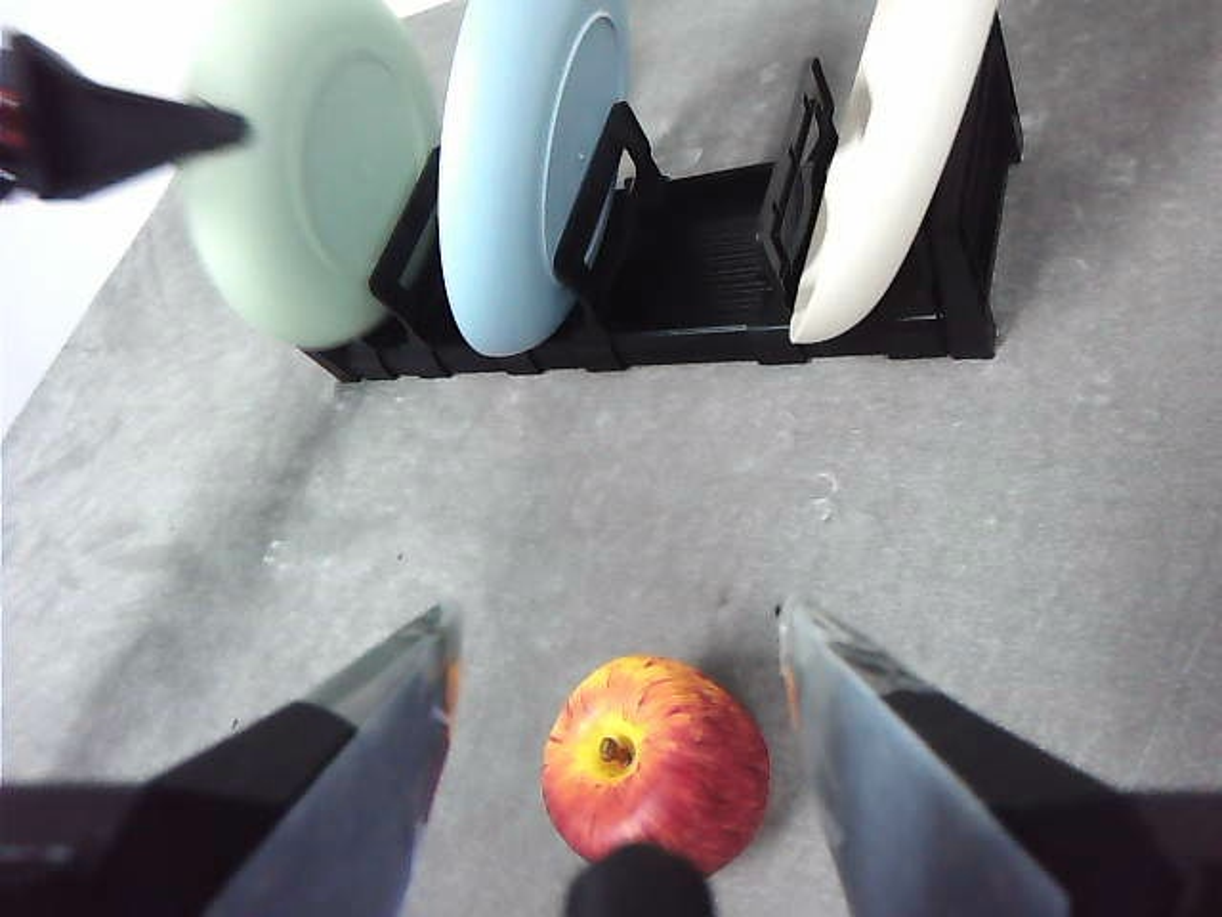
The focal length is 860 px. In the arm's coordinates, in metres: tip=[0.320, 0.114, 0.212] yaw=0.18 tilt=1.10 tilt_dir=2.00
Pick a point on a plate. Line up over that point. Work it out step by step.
Plate: at (294, 211)
Where the gripper would land: (892, 886)
Gap right in the image ≈ -0.194 m
Gap up in the image ≈ 0.277 m
Image right, in the arm's axes = (cos(yaw), sin(yaw)) = (cos(0.18), sin(0.18)) = (0.984, 0.179)
Image up, in the arm's axes = (-sin(yaw), cos(yaw)) = (-0.179, 0.984)
Move = gap right * image right + gap up * image up = -0.194 * (0.984, 0.179) + 0.277 * (-0.179, 0.984) = (-0.240, 0.238) m
New position = tip + move = (0.320, 0.114) + (-0.240, 0.238) = (0.080, 0.352) m
Length of the move = sqrt((-0.240)^2 + 0.238^2) = 0.338 m
Lined up already (within 0.02 m)? 0.338 >= 0.02, so no
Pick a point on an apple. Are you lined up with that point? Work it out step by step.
Apple: at (655, 759)
Where the gripper would land: (892, 886)
Gap right in the image ≈ -0.053 m
Gap up in the image ≈ 0.028 m
Image right, in the arm's axes = (cos(yaw), sin(yaw)) = (cos(0.18), sin(0.18)) = (0.984, 0.179)
Image up, in the arm's axes = (-sin(yaw), cos(yaw)) = (-0.179, 0.984)
Move = gap right * image right + gap up * image up = -0.053 * (0.984, 0.179) + 0.028 * (-0.179, 0.984) = (-0.057, 0.018) m
New position = tip + move = (0.320, 0.114) + (-0.057, 0.018) = (0.263, 0.132) m
Length of the move = sqrt((-0.057)^2 + 0.018^2) = 0.060 m
Lined up (within 0.02 m)? 0.060 >= 0.02, so no
